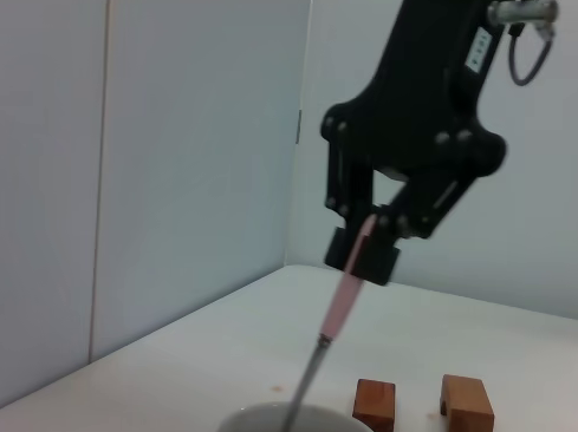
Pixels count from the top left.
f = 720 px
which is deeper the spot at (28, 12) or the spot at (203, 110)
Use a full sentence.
Measured from the camera, the farther of the spot at (28, 12) and the spot at (203, 110) is the spot at (203, 110).
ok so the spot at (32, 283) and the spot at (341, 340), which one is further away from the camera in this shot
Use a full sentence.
Seen from the camera, of the spot at (32, 283) and the spot at (341, 340) the further one is the spot at (341, 340).
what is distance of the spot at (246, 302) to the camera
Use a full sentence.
The distance from the camera to the spot at (246, 302) comes out to 77.7 centimeters.
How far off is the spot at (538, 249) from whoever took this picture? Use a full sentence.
In camera coordinates, the spot at (538, 249) has a depth of 86.5 centimeters.
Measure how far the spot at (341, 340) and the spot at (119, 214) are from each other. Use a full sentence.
The distance from the spot at (341, 340) to the spot at (119, 214) is 24.5 centimeters.
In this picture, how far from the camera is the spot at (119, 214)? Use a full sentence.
The estimated depth of the spot at (119, 214) from the camera is 59.4 centimeters.
